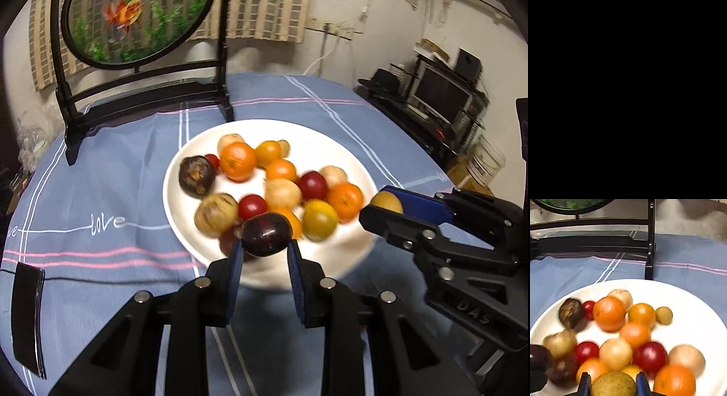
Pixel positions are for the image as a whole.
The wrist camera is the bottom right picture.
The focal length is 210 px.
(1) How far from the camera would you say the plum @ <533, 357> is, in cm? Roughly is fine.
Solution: Around 14 centimeters.
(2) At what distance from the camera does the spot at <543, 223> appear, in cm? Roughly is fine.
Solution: 47 centimeters from the camera.
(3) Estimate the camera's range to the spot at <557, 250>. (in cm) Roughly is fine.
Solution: Its depth is about 50 centimeters.
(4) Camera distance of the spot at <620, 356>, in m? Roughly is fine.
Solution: Around 0.21 meters.
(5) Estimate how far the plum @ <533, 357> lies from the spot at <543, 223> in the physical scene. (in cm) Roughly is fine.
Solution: Somewhere around 42 centimeters.
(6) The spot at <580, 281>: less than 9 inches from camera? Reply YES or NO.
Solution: NO.
